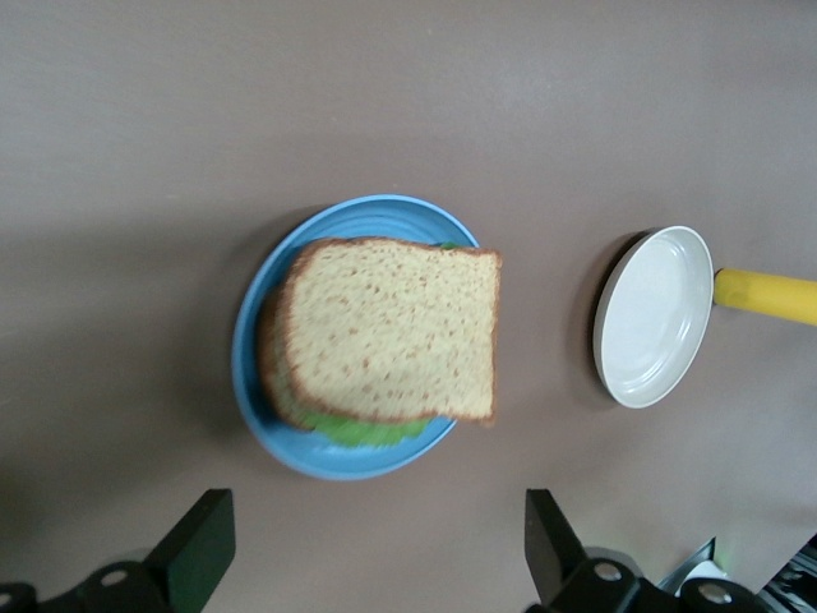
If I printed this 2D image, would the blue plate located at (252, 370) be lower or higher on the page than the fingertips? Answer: In the 2D image, the blue plate located at (252, 370) appears higher than the fingertips.
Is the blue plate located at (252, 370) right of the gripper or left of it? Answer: Left, as far as I can tell.
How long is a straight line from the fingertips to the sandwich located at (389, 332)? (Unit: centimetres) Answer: The gap is 12.2 cm.
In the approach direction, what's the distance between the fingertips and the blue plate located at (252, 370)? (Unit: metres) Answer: 0.143 m from the fingertips.
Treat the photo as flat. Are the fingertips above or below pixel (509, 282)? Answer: In the photo, the fingertips are below pixel (509, 282).
